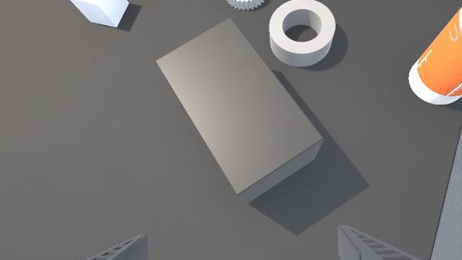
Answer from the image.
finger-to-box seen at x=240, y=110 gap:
78 millimeters
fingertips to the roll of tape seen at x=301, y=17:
194 millimeters
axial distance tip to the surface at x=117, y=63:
127 millimeters
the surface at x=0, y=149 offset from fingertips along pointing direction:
106 millimeters
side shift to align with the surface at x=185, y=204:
48 millimeters left
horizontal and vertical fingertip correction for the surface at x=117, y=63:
121 millimeters left, then 111 millimeters up
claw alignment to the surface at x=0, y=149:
212 millimeters left, then 35 millimeters up
